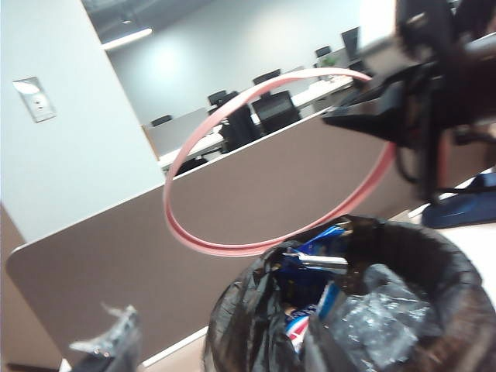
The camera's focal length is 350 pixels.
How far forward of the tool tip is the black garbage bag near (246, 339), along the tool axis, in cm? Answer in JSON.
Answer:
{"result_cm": 12.9}
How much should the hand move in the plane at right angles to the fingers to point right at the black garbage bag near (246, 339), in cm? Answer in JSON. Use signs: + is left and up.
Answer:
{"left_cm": -0.2, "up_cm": -17.1}
